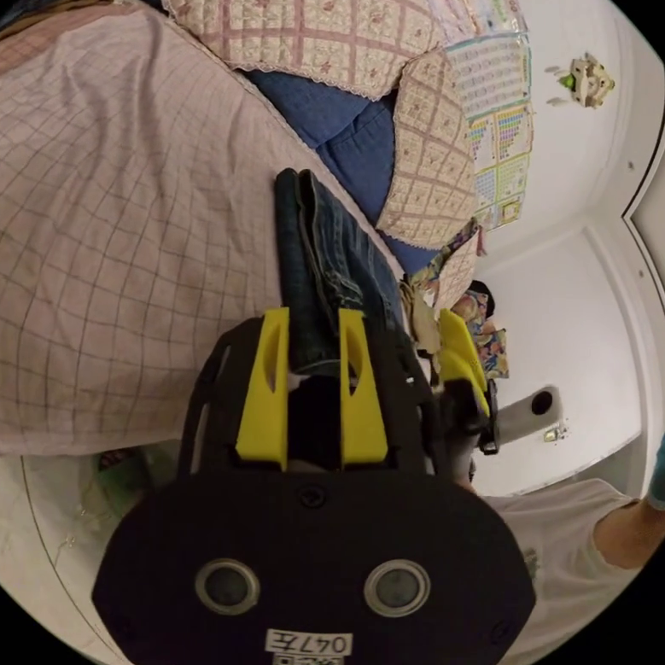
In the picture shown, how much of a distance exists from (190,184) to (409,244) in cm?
125.5

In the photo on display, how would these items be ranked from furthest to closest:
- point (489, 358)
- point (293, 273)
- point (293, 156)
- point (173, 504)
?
point (489, 358)
point (293, 156)
point (293, 273)
point (173, 504)

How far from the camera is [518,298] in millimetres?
2702

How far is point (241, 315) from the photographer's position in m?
0.205

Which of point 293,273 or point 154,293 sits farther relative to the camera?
point 293,273

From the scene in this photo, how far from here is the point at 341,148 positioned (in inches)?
27.63

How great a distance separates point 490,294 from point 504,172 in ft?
5.630

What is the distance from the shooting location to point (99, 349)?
10.3cm

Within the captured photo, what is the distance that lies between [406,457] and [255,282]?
22.5 centimetres

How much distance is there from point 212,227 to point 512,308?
141.79 inches

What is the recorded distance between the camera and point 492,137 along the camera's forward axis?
1148 millimetres

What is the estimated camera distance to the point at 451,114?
0.678 metres

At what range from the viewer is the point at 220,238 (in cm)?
19.7

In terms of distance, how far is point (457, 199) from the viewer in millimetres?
1150

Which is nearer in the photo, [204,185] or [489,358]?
[204,185]

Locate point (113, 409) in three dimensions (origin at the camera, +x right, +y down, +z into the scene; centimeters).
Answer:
(-13.4, 5.1, 10.7)

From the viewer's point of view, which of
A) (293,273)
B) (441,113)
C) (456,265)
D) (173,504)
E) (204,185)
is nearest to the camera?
(173,504)

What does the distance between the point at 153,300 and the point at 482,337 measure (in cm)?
310.1

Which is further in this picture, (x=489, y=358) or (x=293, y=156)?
(x=489, y=358)

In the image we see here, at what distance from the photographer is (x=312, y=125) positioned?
0.567m

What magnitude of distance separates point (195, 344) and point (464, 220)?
1.734 m

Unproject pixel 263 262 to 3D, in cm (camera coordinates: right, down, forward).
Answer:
(-8.0, -8.1, 26.4)

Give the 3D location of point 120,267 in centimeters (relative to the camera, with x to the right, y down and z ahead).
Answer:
(-14.2, -4.1, 11.9)
